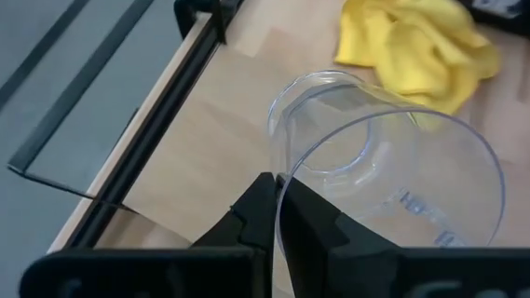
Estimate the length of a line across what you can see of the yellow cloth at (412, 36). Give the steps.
True size ≈ 19.4 cm
Endpoints: (346, 1), (487, 77)
Size in the image = √((487 - 346)² + (77 - 1)²) = 160 px
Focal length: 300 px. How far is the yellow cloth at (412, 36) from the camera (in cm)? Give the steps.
Depth = focal length · true size / size in the image = 300 · 19.4 / 160 = 36.4 cm
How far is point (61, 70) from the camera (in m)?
1.436
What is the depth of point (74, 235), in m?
0.305
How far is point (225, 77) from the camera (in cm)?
32.6
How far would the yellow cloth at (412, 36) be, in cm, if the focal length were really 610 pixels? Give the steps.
Depth = focal length · true size / size in the image = 610 · 19.4 / 160 = 74.0 cm
